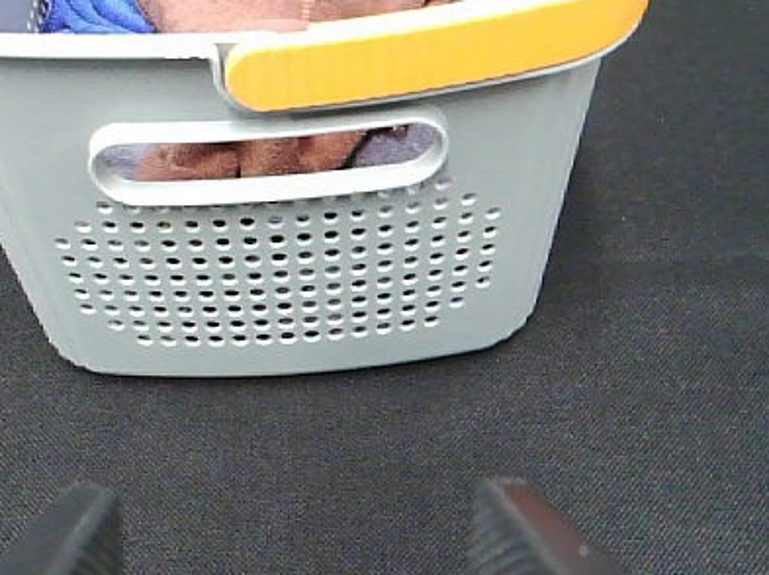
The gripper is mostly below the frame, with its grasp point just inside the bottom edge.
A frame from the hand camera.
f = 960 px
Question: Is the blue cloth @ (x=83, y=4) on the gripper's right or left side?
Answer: Left

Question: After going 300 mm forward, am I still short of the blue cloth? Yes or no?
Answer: Yes

